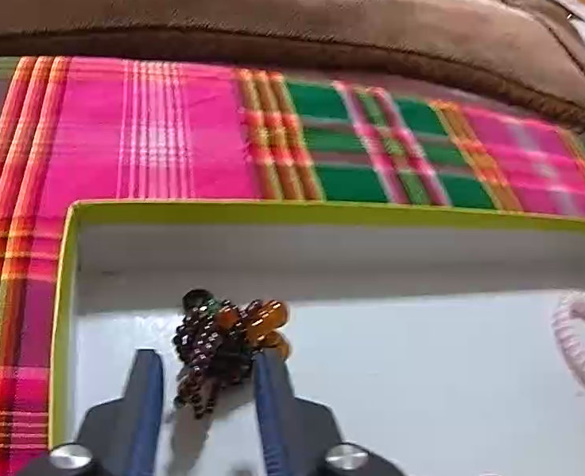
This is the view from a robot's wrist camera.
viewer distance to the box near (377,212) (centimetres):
18.6
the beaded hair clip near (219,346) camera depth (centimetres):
13.9
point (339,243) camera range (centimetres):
18.6
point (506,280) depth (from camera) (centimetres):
22.6
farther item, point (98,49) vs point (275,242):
point (98,49)
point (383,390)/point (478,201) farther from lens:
point (478,201)
